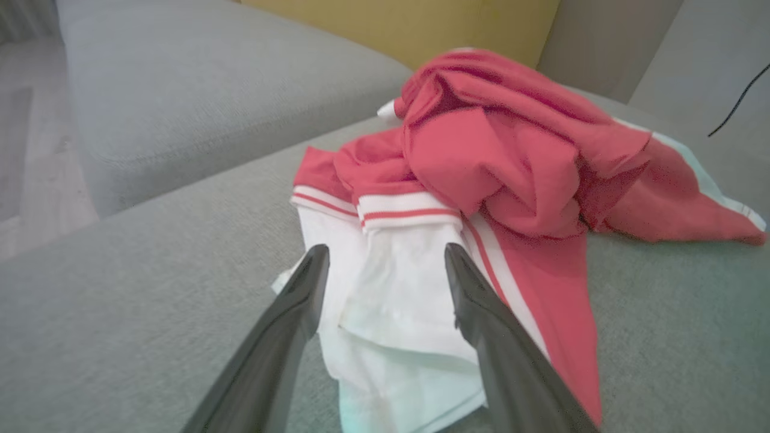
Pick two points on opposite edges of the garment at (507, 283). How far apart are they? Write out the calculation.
Physical size ~ 17.3 cm
Edge pixels: (352, 141), (596, 364)
Apparent size = sqrt((596 - 352)**2 + (364 - 141)**2) = 331 px
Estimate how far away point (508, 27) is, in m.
0.556
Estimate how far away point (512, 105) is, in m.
0.150
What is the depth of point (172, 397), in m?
0.123
